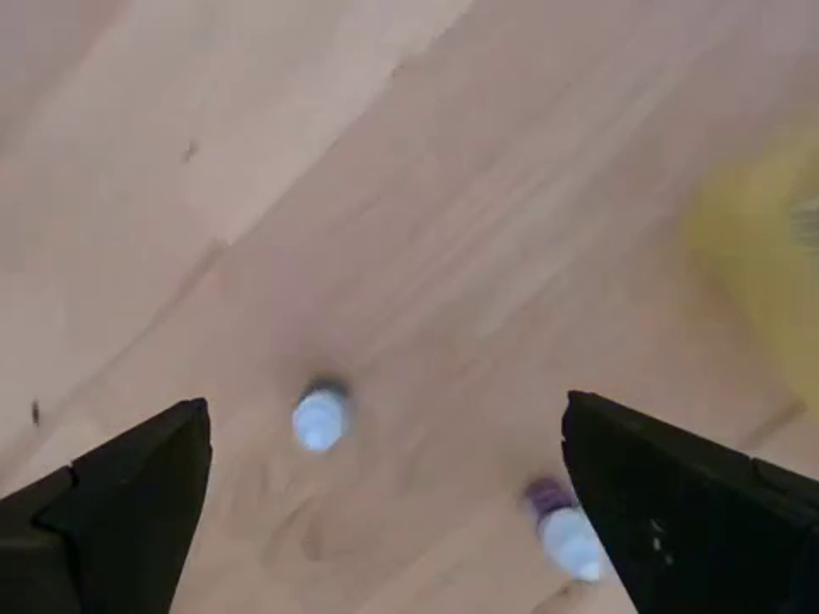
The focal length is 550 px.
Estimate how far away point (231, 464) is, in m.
0.229
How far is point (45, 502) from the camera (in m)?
0.064
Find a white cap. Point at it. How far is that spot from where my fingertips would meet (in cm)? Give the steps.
Where the fingertips would meet: pixel (381, 409), depth ≈ 11.0 cm
White cap: pixel (319, 417), depth ≈ 19.1 cm
Forward = object depth - fingertip depth = 19.1 - 11.0 = 8.1 cm
Right of the fingertips ≈ -1.4 cm
Down from the fingertips ≈ 1.7 cm
Total distance = √(forward² + right² + down²) = √(8.1² + (-1.4)² + 1.7²) = 8.4 cm
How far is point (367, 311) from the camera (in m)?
0.219
